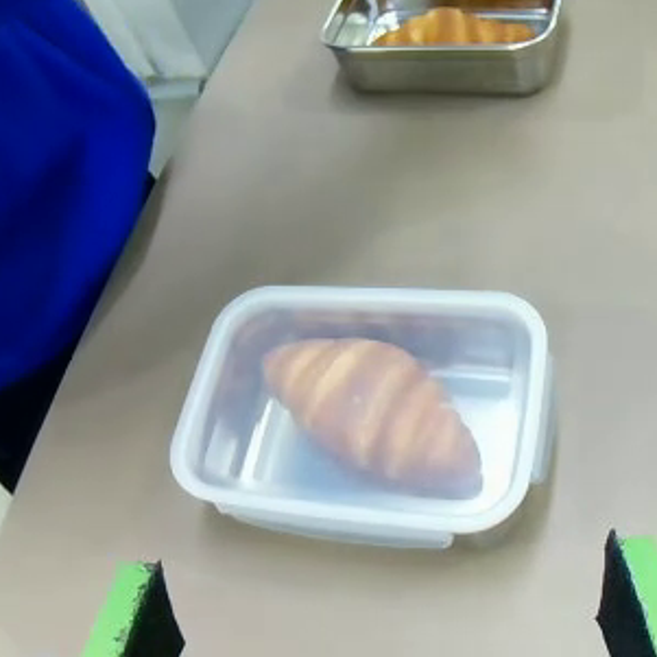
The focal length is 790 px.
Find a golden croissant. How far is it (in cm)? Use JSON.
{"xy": [361, 396], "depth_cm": 42.1}
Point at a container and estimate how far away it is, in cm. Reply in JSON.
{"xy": [241, 455], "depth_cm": 45.5}
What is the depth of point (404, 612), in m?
0.395
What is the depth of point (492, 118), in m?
0.575
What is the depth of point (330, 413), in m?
0.425
